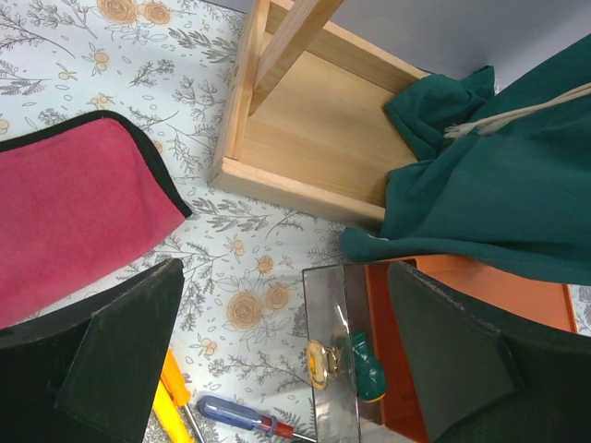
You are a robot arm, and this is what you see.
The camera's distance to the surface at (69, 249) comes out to 32 cm.
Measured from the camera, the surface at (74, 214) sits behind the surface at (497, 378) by 26 cm.
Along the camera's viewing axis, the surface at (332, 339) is 30 cm out.
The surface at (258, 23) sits 40 cm from the camera.
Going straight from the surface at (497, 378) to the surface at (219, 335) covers 33 cm.
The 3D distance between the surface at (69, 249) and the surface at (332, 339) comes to 24 cm.
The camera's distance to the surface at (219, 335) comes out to 37 cm.
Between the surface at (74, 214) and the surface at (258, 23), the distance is 28 cm.
